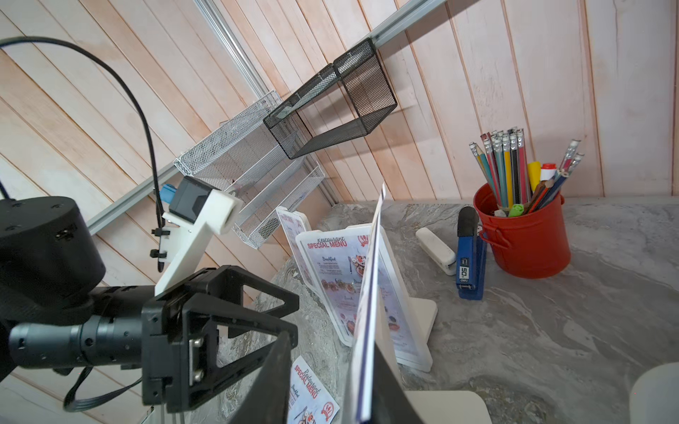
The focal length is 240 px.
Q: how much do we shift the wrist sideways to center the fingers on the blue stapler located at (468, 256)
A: 0.232 m right to line up with the blue stapler located at (468, 256).
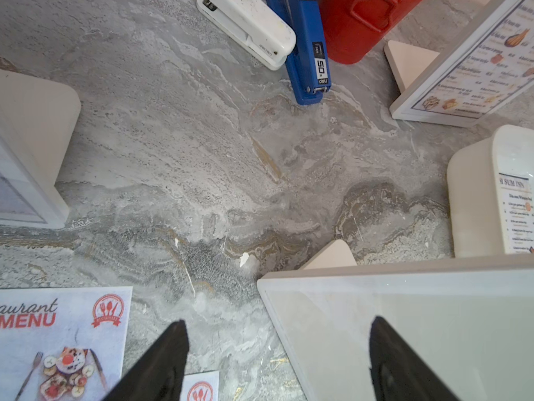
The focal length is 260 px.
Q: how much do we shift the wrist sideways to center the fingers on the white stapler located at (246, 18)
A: 0.029 m left to line up with the white stapler located at (246, 18).
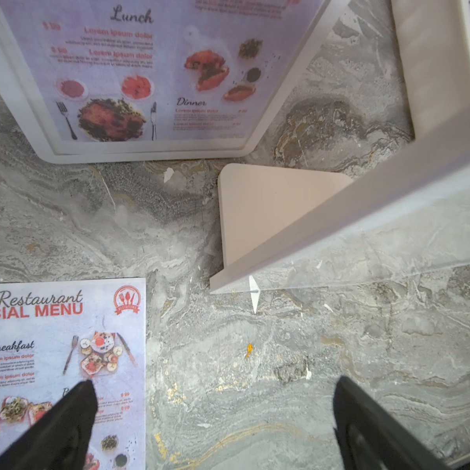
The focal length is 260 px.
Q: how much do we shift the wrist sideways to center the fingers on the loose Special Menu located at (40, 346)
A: 0.127 m left to line up with the loose Special Menu located at (40, 346).
